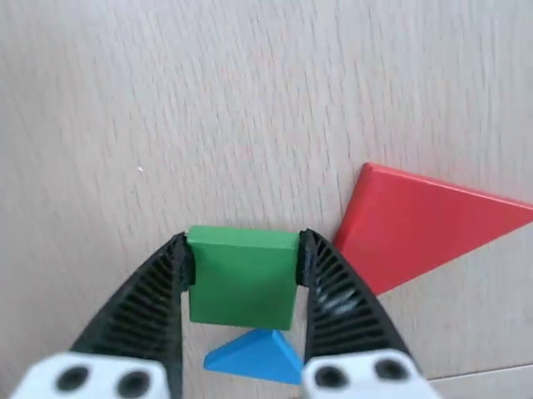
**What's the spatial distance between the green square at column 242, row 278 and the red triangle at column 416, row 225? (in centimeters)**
6.9

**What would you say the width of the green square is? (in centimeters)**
3.4

